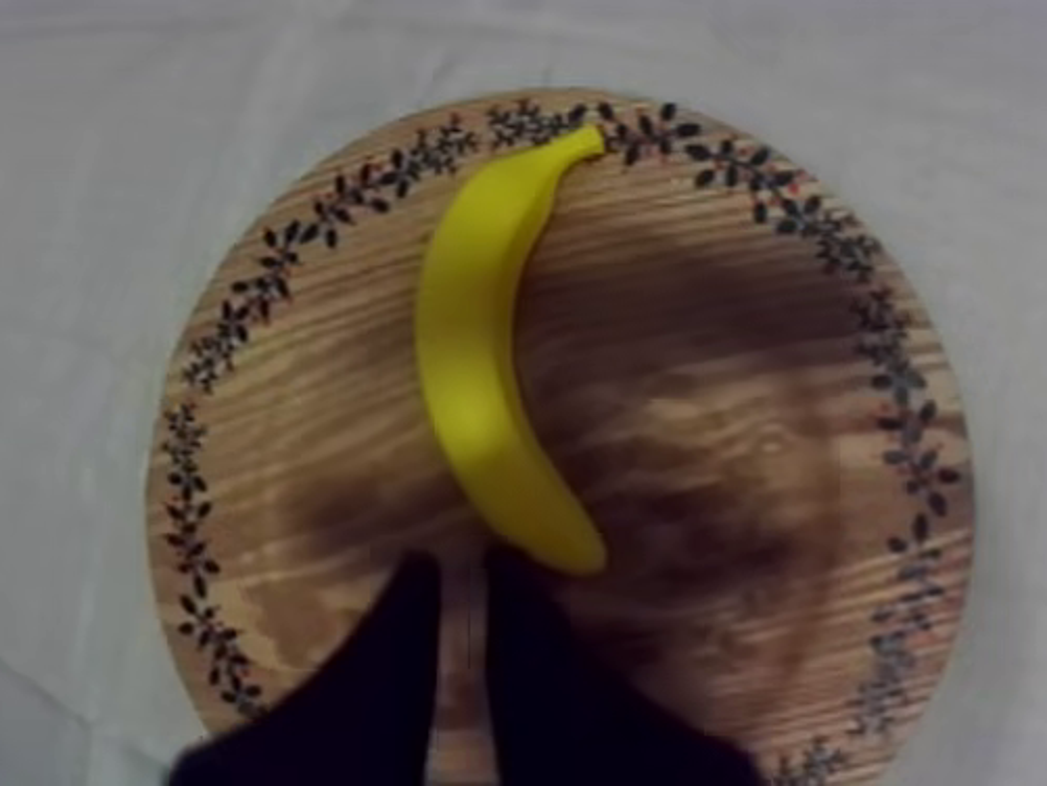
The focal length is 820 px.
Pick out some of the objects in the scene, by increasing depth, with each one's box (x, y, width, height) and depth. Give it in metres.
yellow banana: [416, 128, 190, 447]; 0.257 m
round wooden plate: [146, 90, 828, 696]; 0.260 m

